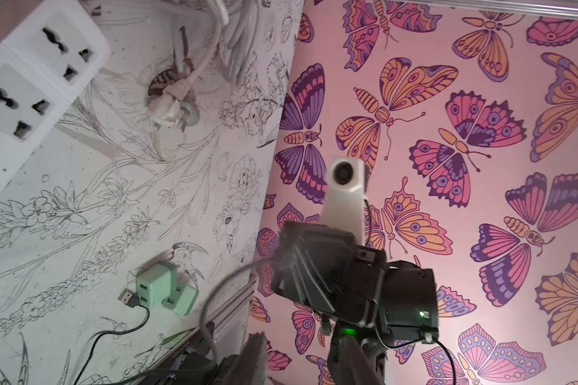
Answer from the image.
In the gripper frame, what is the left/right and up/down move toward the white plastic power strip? Move 7.3 in left and 2.8 in up to align with the white plastic power strip.
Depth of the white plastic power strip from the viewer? The white plastic power strip sits about 6.6 in away.
